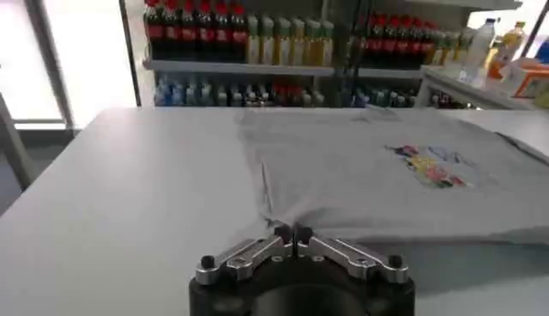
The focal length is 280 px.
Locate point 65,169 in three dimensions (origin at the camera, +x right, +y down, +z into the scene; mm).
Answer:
(-299, 11, 401)

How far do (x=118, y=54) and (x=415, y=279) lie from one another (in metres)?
2.014

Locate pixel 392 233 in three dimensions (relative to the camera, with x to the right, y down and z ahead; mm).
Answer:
(135, 83, 325)

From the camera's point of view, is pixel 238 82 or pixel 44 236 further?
pixel 238 82

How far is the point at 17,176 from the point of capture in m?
0.992

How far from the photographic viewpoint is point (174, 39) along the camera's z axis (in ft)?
4.069

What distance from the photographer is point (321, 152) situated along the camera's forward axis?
504mm

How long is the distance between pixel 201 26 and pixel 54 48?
1085 millimetres

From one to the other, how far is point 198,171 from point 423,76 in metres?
1.317

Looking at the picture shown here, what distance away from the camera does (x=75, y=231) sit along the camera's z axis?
0.305 meters

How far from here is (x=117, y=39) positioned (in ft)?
5.632

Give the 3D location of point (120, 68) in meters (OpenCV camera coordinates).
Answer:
(-0.991, -0.597, 1.798)

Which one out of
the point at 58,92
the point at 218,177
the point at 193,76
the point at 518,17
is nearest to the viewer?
the point at 218,177

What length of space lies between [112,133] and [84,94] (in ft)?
5.520

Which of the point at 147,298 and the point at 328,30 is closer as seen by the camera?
the point at 147,298

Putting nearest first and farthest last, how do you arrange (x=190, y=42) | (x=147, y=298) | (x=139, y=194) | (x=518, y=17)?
(x=147, y=298), (x=139, y=194), (x=190, y=42), (x=518, y=17)

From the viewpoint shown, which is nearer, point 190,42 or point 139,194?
point 139,194

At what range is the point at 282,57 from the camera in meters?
1.355

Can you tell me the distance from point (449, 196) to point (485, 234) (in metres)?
0.082

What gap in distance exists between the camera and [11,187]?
5.097 ft

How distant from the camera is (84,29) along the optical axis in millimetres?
1667

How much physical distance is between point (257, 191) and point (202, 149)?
0.147 m

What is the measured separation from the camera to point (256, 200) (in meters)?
0.375
